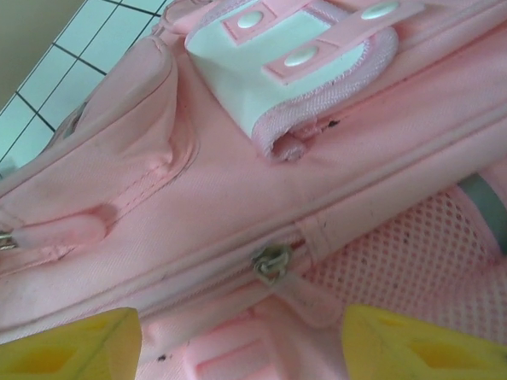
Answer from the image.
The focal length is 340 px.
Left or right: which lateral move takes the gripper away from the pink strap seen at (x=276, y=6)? left
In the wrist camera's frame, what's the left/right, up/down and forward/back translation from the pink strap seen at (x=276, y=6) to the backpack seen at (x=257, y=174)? 0.5 inches to the left; 3.4 inches down; 1.6 inches back
